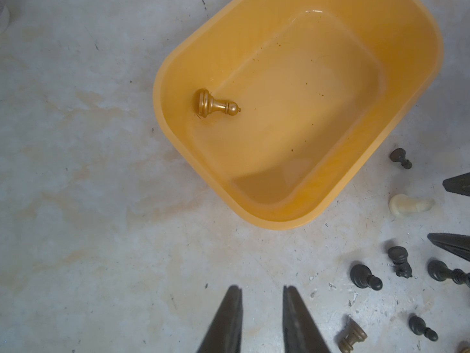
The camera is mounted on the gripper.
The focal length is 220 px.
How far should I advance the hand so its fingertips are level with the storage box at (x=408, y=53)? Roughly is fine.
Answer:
18 cm
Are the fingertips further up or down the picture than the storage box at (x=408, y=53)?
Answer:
Down
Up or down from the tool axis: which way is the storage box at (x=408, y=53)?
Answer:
Up
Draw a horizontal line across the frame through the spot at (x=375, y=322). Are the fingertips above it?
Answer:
Yes
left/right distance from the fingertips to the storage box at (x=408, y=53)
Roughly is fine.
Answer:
Right by 16 cm
